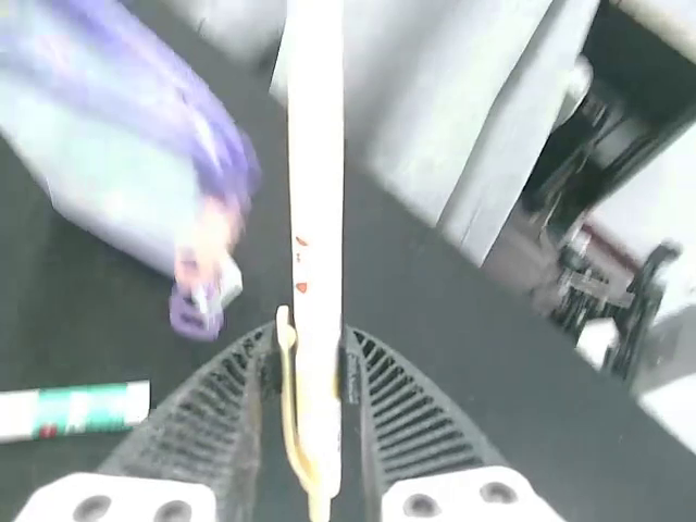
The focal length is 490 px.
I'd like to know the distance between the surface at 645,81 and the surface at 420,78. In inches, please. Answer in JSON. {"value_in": 39.0}
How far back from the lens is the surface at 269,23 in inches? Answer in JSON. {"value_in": 22.0}
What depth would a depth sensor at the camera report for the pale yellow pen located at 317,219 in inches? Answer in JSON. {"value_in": 4.2}
